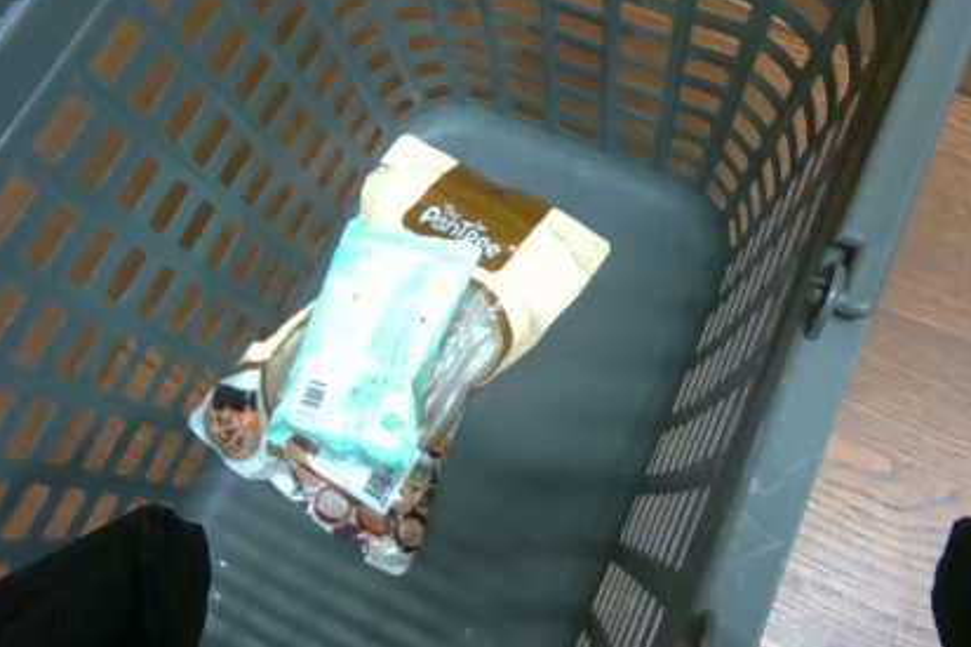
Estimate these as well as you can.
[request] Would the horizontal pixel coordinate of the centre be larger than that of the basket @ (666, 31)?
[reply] no
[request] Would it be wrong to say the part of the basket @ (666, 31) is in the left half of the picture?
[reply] yes
